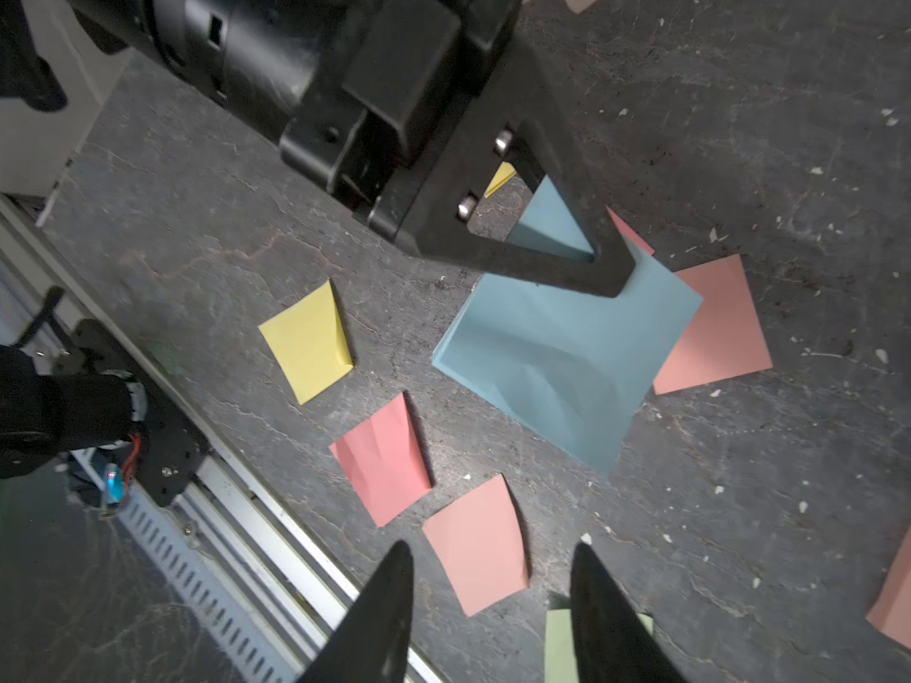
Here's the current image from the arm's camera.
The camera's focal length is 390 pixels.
Lining up the fingers on the blue sheet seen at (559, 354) means moving them 2.3 cm to the right and 1.9 cm up.
To center on the thin green page, the arm must translate right.
In the eye-in-hand camera, the up/down gap between the gripper's aim and the thin green page is 22.5 cm down.
In the pointing direction, the distance still to close between the jaws and the blue sheet is 6.4 cm.
In the pointing direction, the distance still to close between the jaws and the thin green page is 9.7 cm.
